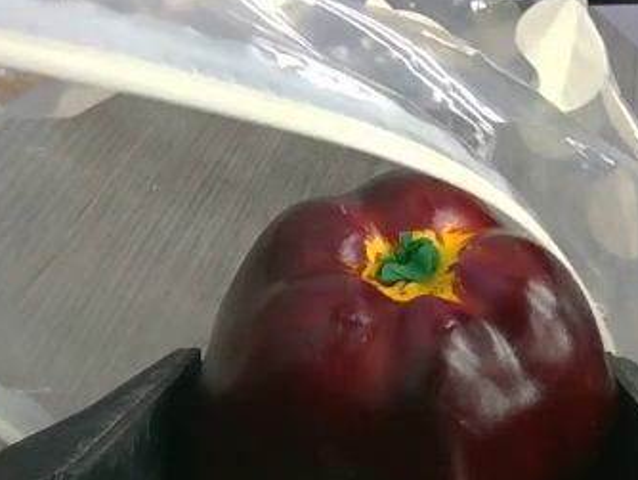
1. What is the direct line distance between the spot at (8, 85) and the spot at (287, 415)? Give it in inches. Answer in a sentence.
The distance from the spot at (8, 85) to the spot at (287, 415) is 6.4 inches.
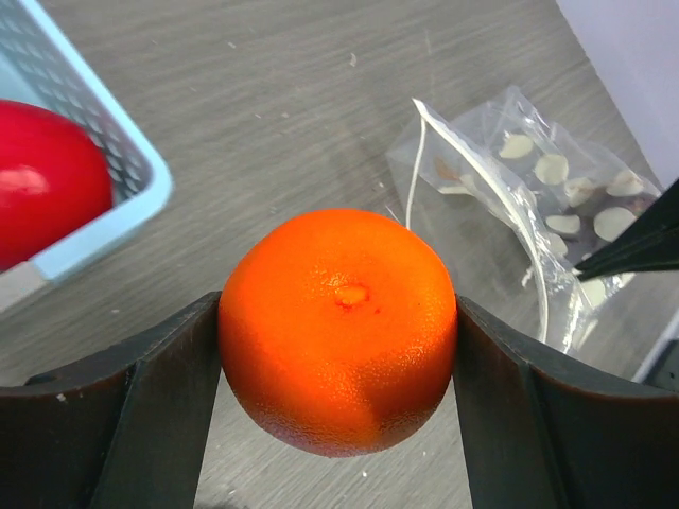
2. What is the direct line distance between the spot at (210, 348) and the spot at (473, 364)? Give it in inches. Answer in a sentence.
The distance from the spot at (210, 348) to the spot at (473, 364) is 3.1 inches.
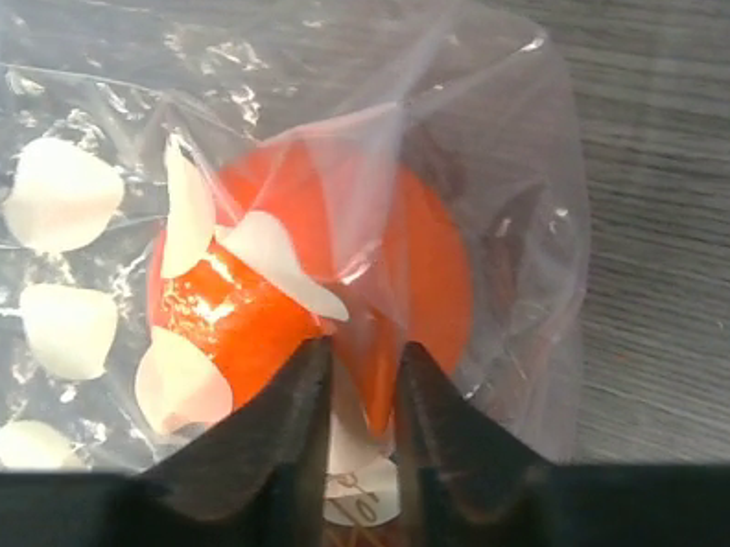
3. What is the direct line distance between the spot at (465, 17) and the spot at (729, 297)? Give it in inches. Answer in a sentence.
The distance from the spot at (465, 17) to the spot at (729, 297) is 3.8 inches.
